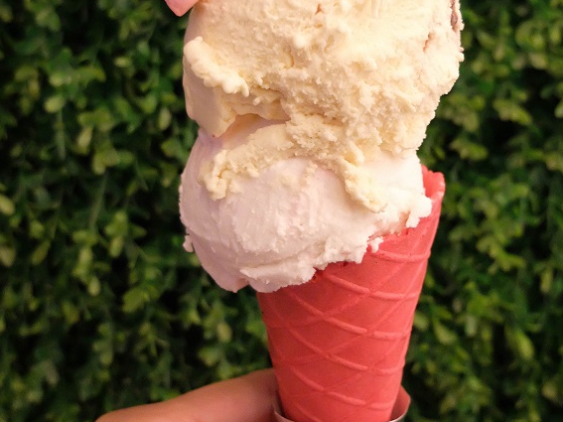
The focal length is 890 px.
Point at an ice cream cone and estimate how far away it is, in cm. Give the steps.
Position in the image: (350, 328)
Opposite edges: (294, 419), (443, 179)
Size in the image = sqrt((443 - 294)^2 + (419 - 179)^2) = 282 px
Physical size: about 7.9 cm
Distance = focal length * physical size / size in the image = 890 * 7.9 / 282 = 24.9 cm
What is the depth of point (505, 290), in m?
0.356
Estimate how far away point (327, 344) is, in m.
0.247
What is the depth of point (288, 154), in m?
0.229
